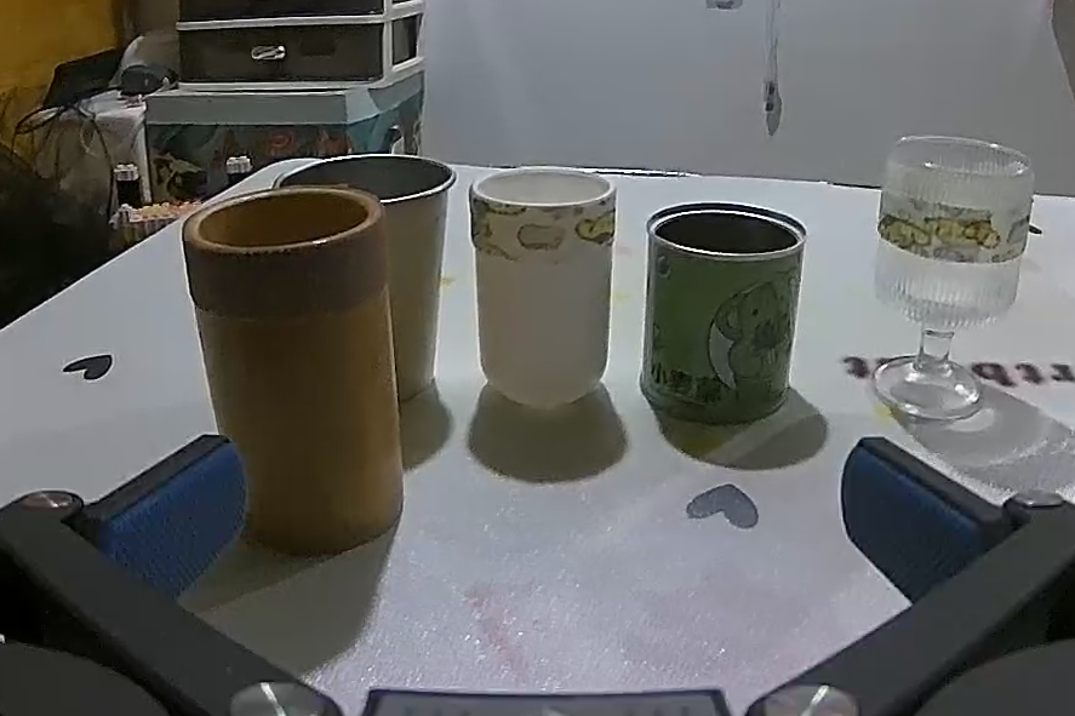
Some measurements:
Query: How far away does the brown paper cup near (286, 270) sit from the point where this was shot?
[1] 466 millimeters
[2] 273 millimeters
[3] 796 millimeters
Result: 2
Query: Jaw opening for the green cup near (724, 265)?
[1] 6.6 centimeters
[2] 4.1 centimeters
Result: 1
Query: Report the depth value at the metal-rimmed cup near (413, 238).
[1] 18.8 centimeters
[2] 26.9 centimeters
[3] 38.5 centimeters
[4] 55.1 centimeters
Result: 3
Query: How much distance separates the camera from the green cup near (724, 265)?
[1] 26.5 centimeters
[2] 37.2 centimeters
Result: 2
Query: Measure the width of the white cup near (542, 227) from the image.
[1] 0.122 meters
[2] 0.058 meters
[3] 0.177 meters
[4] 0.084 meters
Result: 2
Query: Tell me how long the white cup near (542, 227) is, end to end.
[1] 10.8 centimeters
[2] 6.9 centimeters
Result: 1
